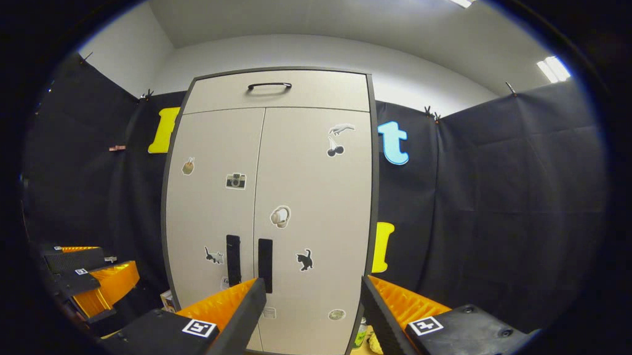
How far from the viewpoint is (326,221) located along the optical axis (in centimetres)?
44.6

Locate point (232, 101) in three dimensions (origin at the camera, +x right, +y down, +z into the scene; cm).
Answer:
(-23.1, -24.4, 48.2)

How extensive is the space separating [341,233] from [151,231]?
3.200 ft

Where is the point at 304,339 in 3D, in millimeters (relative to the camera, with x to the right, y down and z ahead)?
(-31, 526, 382)

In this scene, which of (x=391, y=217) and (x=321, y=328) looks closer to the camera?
(x=321, y=328)

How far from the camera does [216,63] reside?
4.081ft

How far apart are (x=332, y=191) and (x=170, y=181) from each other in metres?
0.422

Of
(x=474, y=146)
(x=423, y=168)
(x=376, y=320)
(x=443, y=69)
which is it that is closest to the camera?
(x=376, y=320)

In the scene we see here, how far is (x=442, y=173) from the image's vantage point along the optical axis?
1.021m

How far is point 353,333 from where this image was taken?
38.4cm

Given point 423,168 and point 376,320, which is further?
point 423,168

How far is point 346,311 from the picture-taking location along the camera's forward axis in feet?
1.330

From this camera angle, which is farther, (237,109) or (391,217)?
(391,217)

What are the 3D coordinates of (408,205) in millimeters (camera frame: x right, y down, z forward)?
(514, 171, 1005)

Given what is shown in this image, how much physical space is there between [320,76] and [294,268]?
0.587 meters

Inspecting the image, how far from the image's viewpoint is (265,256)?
1.394 feet

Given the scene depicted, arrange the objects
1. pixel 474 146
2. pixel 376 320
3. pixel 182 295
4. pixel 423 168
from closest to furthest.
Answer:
1. pixel 376 320
2. pixel 182 295
3. pixel 474 146
4. pixel 423 168

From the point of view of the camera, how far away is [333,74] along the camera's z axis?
506 millimetres

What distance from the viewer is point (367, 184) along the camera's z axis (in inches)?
18.12

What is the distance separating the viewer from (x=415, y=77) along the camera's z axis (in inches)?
53.24

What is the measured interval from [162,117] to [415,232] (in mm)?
1642

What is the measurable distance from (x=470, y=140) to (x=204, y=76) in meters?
1.288

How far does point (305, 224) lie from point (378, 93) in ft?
4.027
